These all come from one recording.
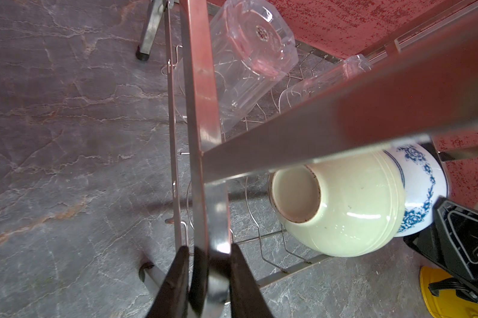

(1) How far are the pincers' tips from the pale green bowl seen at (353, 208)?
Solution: The pale green bowl seen at (353, 208) is 127 mm away.
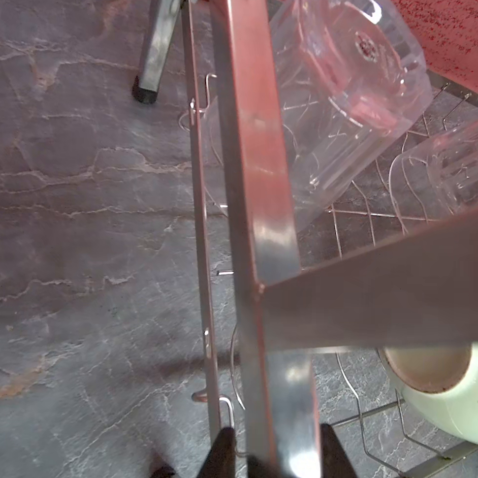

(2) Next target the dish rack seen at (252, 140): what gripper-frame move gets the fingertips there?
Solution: It needs 5 mm to the left, 74 mm up and 24 mm forward.
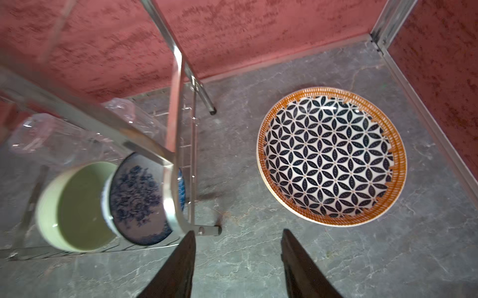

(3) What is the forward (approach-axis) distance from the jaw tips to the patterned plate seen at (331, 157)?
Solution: The patterned plate seen at (331, 157): 173 mm.
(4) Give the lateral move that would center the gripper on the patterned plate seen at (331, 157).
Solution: 159 mm to the right, more or less.
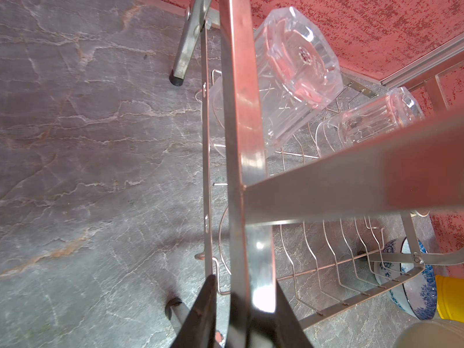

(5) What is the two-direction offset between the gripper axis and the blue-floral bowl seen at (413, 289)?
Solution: Jog 283 mm to the right and 213 mm down.
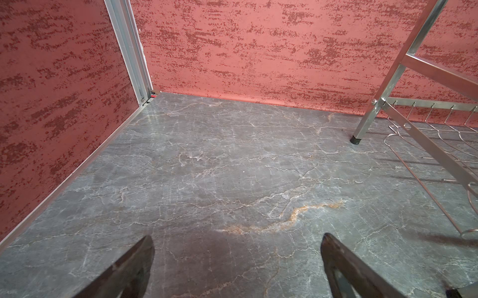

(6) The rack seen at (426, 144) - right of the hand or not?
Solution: yes
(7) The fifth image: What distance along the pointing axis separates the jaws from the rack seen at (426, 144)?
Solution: 124 mm.
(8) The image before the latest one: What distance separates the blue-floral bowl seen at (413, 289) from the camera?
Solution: Depth: 318 mm.
